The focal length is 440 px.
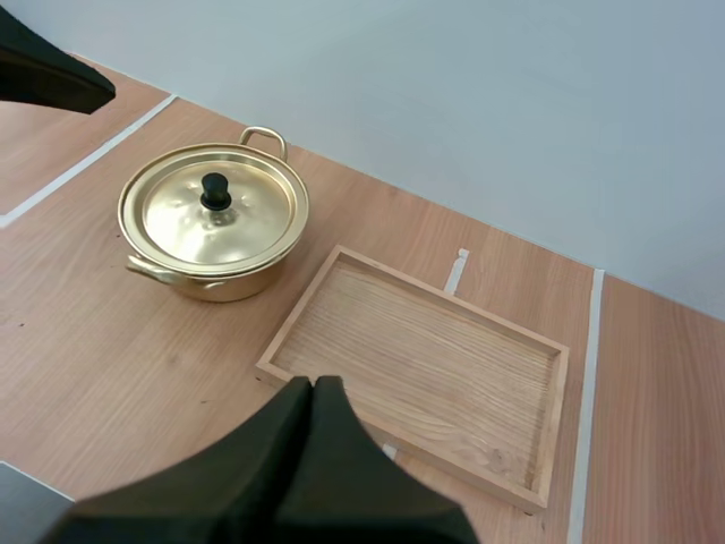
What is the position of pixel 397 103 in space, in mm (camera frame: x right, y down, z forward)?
(35, -191, 485)

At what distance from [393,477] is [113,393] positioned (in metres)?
0.37

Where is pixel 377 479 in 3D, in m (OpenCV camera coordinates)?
(0.002, 0.030, 0.064)

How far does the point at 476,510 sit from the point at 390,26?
445mm

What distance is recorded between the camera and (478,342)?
44.0 centimetres

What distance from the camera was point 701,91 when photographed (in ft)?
1.19

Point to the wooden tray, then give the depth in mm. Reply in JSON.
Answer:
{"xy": [429, 363], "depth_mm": 419}

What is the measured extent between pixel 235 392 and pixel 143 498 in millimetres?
348

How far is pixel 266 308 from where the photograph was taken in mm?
434

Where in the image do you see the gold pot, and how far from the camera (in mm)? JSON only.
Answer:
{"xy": [214, 280], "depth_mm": 365}

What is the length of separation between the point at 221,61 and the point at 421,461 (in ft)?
1.66

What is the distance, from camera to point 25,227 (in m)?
0.44

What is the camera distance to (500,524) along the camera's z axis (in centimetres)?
35.1

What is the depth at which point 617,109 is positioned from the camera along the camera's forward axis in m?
0.40

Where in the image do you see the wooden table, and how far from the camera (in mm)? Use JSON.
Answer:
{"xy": [102, 350], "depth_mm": 382}

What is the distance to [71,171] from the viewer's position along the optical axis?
0.50 meters

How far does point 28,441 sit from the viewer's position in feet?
1.09

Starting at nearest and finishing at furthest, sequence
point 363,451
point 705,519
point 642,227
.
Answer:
point 363,451, point 705,519, point 642,227

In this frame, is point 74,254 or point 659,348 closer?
point 74,254

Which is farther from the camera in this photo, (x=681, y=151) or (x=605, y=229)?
(x=605, y=229)
